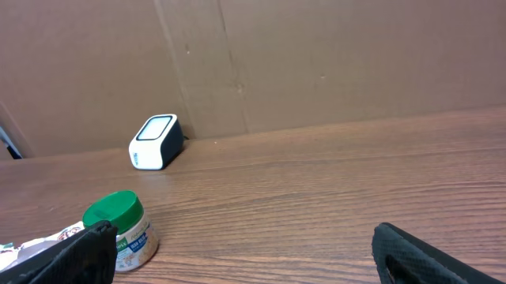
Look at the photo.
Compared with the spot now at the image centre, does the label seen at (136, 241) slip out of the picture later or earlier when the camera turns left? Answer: Later.
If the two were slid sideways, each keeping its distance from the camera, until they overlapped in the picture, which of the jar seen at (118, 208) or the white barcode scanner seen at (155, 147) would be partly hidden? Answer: The white barcode scanner.
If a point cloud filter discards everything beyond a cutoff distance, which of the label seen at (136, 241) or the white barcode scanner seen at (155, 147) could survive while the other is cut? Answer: The label.
